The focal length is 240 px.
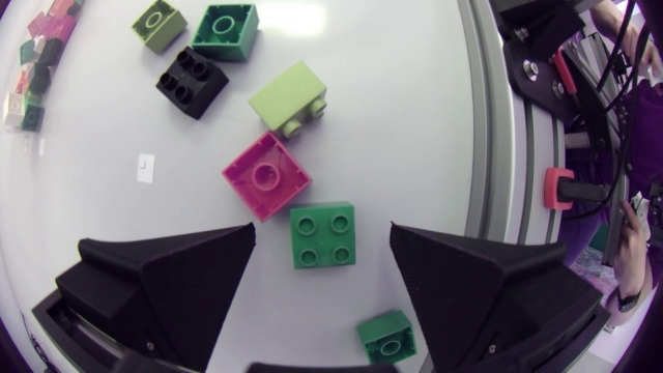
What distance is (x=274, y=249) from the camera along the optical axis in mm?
128

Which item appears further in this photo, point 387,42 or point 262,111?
point 387,42

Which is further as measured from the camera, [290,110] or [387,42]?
[387,42]

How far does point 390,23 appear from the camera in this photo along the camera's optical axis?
0.137 metres

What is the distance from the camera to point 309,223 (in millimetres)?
111

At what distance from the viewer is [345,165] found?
0.132 m

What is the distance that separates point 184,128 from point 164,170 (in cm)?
3.0

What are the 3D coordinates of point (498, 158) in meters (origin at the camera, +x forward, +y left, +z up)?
(0.112, -0.106, 0.007)

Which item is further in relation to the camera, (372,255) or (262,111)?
(372,255)

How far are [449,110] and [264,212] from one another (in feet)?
0.431

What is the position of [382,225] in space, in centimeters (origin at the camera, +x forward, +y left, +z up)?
(13.3, -3.6, -3.3)

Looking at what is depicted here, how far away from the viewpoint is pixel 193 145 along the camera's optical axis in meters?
0.126

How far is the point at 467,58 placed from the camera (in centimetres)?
14.1

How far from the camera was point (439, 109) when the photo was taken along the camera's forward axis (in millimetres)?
138

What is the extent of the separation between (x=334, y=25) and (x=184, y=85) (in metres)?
0.100

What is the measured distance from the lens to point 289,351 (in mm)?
126

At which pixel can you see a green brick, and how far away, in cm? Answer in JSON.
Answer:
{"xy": [323, 240], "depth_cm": 11.1}

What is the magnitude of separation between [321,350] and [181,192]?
0.141 m
